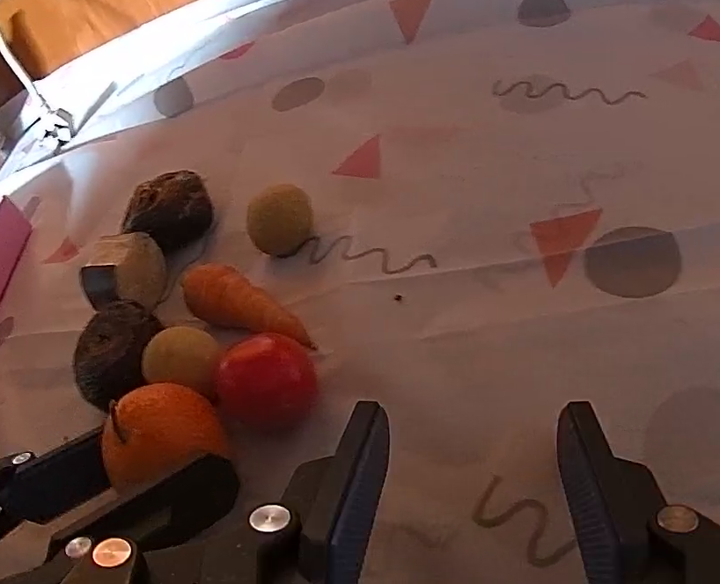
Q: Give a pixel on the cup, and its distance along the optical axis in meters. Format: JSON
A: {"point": null, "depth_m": null}
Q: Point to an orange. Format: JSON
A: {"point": [163, 434]}
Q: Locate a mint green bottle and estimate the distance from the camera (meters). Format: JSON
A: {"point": null, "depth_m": null}
